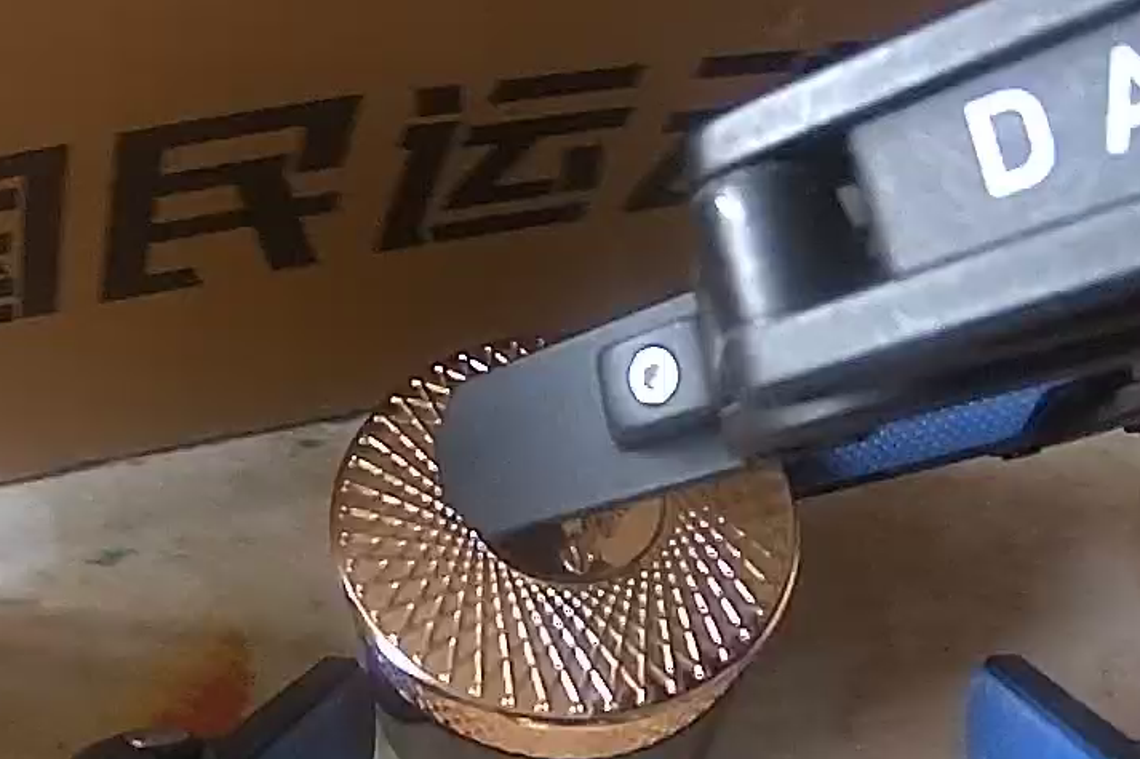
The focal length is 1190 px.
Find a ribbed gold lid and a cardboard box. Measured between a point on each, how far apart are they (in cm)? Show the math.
Ribbed gold lid: pixel (568, 585), depth ≈ 13.1 cm
Cardboard box: pixel (183, 74), depth ≈ 13.8 cm
Difference across the image ≈ 8.0 cm
Depth difference = 13.8 - 13.1 = 0.7 cm
Distance = √(difference across the image² + depth difference²) = √(8.0² + 0.7²) = 8.0 cm
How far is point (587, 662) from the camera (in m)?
0.13
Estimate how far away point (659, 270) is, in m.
0.20
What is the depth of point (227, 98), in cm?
14.3
